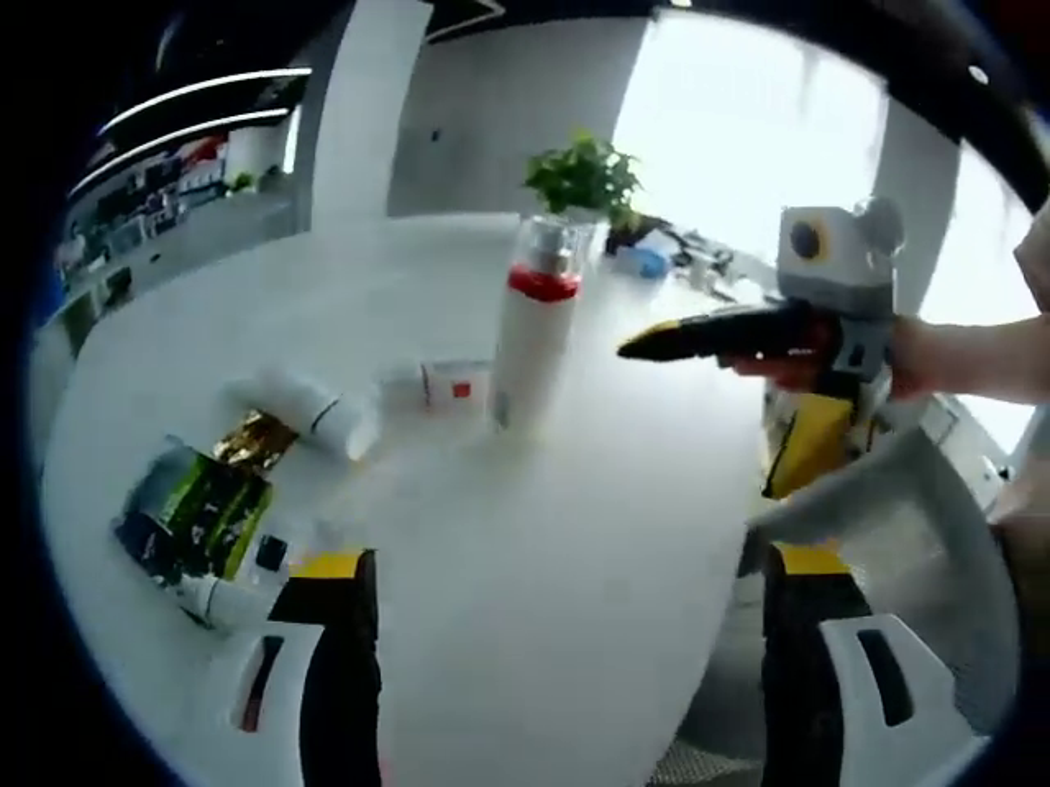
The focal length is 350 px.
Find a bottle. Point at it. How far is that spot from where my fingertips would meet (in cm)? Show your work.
Where the fingertips would meet: at (550, 537), depth ~ 12.4 cm
Bottle: at (542, 295), depth ~ 19.5 cm
Forward = object depth - fingertip depth = 19.5 - 12.4 = 7.1 cm
Right of the fingertips ~ -0.6 cm
Down from the fingertips ~ -11.2 cm
Total distance = sqrt(forward**2 + right**2 + down**2) = sqrt(7.1**2 + (-0.6)**2 + (-11.2)**2) = 13.3 cm
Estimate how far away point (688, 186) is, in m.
1.794
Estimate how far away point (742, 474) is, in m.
0.290
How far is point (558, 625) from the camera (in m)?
0.160
